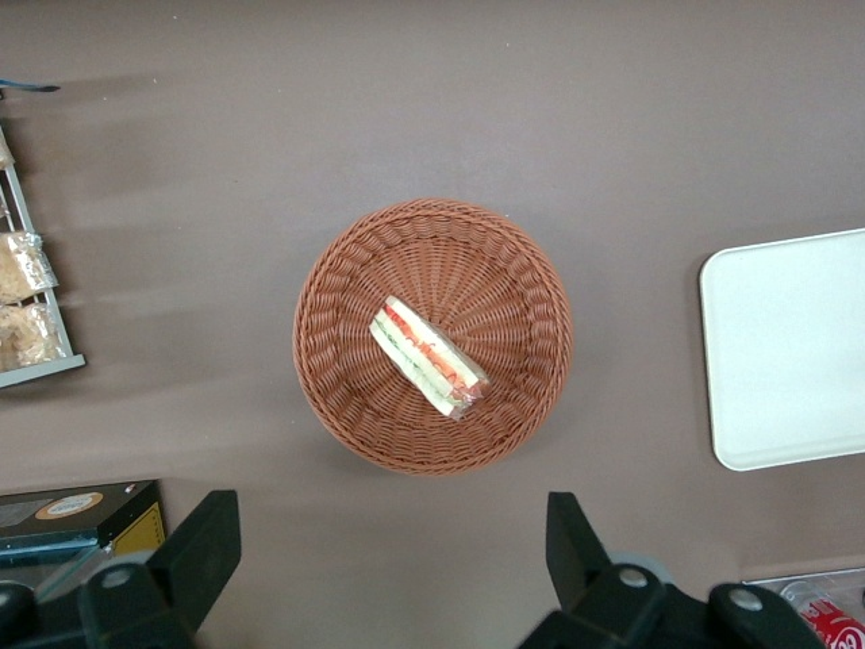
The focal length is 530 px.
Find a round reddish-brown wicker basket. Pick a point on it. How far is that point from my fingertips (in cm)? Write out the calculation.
Where the fingertips would meet: at (397, 499), depth ≈ 16.3 cm
Round reddish-brown wicker basket: at (454, 260), depth ≈ 58.0 cm
Forward = object depth − fingertip depth = 58.0 − 16.3 = 41.7 cm
Right of the fingertips ≈ 3.3 cm
Down from the fingertips ≈ -13.1 cm
Total distance = √(forward² + right² + down²) = √(41.7² + 3.3² + (-13.1)²) = 43.8 cm
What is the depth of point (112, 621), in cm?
9.0
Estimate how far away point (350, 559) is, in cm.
63.6
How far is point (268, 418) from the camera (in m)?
0.613
